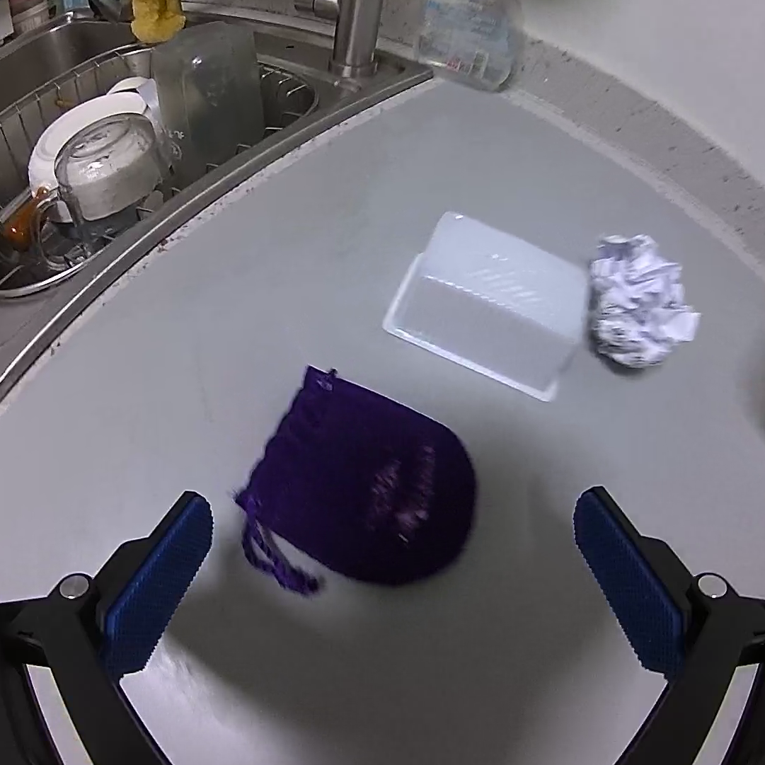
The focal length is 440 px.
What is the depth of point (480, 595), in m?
0.135
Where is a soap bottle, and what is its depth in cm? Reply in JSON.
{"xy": [475, 13], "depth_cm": 25.5}
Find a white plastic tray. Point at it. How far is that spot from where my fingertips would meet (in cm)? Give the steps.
Where the fingertips would meet: at (386, 485), depth ≈ 13.1 cm
White plastic tray: at (489, 304), depth ≈ 15.2 cm
Forward = object depth − fingertip depth = 15.2 − 13.1 = 2.1 cm
Right of the fingertips ≈ 3.7 cm
Down from the fingertips ≈ -5.9 cm
Total distance = √(forward² + right² + down²) = √(2.1² + 3.7² + (-5.9)²) = 7.3 cm
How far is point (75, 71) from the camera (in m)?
0.294
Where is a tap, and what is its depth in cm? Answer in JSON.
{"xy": [359, 7], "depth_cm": 24.4}
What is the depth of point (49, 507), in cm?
12.1
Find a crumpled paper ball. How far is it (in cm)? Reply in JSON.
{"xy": [637, 300], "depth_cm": 16.2}
